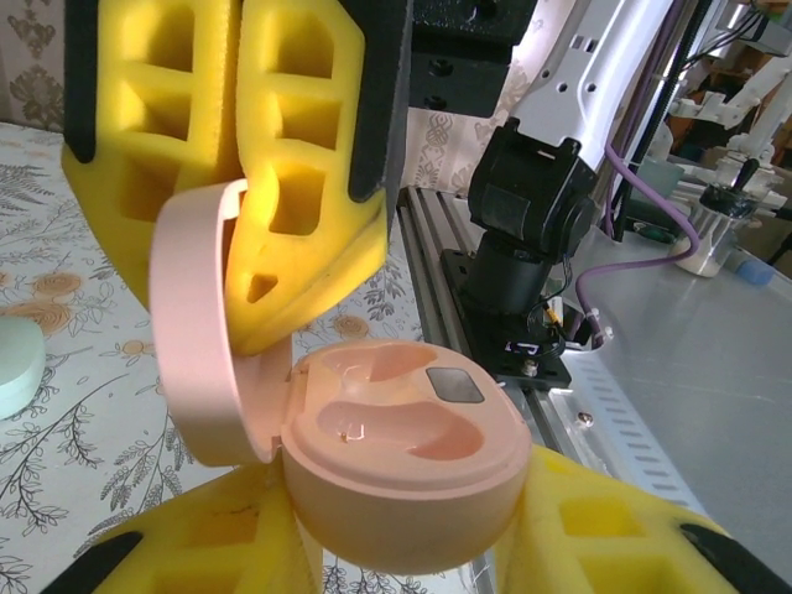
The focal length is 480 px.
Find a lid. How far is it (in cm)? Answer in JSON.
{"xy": [198, 322], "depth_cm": 5.7}
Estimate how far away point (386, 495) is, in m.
0.06
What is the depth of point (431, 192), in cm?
68.0
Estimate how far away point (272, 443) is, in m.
0.07
